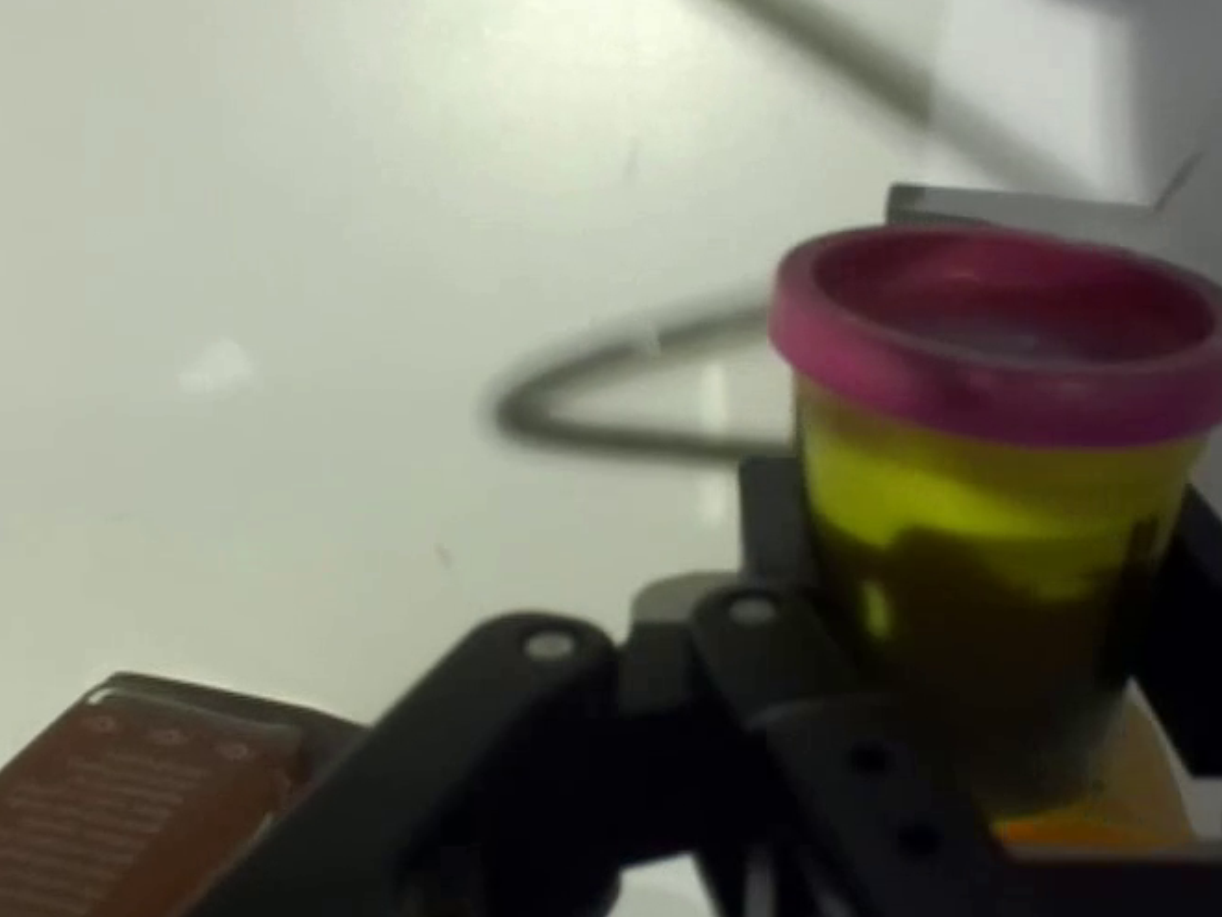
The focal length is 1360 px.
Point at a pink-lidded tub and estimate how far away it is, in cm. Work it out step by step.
Location: (1010, 471)
Opposite edges: (794, 419), (1151, 568)
Size in the image = √((1151 − 794)² + (568 − 419)²) = 387 px
Physical size ≈ 3.9 cm
Depth = focal length × physical size ÷ size in the image = 1360 × 3.9 ÷ 387 = 13.7 cm
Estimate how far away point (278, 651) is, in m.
0.23
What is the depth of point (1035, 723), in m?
0.14
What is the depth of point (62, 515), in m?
0.23
